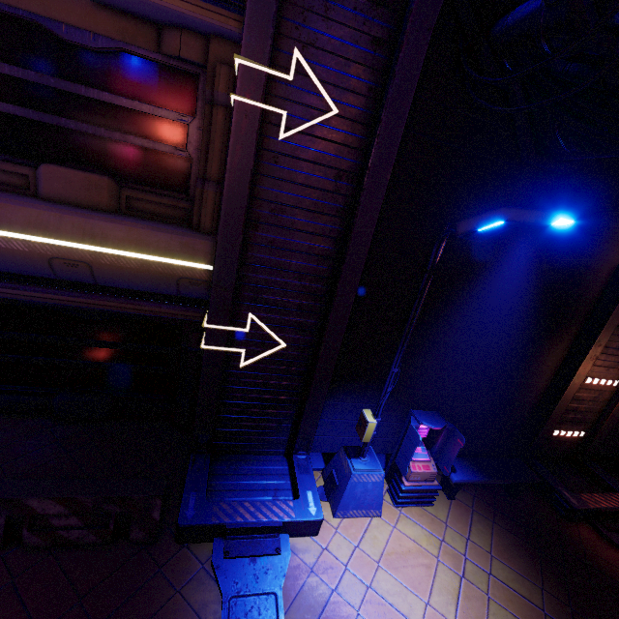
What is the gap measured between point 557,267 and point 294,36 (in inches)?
268

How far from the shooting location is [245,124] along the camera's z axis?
431cm

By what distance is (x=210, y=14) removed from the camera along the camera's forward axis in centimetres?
436

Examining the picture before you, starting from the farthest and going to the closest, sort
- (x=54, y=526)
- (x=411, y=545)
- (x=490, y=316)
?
(x=490, y=316), (x=411, y=545), (x=54, y=526)

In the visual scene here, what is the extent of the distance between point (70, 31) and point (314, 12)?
377 centimetres

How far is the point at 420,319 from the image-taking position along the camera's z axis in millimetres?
6617

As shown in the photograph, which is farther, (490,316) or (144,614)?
(490,316)

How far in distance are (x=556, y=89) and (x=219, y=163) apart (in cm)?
515

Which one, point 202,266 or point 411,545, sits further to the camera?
point 411,545

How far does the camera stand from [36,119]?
5066mm

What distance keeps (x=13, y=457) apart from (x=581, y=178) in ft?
39.9

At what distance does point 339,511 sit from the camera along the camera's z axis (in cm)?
612

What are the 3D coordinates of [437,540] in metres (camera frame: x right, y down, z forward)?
(2.57, 4.62, 6.20)

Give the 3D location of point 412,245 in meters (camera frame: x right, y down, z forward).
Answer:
(1.97, -1.23, 5.93)

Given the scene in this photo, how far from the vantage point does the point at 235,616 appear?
4.37m

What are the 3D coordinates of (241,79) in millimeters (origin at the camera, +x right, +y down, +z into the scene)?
(-906, -3053, 4113)

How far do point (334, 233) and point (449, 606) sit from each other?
6552mm

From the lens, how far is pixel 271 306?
18.5 feet

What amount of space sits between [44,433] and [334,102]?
8.38 meters

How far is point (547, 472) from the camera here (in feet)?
26.9

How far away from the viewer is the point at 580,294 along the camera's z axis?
7.21 meters

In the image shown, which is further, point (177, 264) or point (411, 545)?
point (411, 545)

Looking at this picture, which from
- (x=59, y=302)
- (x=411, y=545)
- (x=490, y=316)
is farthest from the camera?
(x=490, y=316)
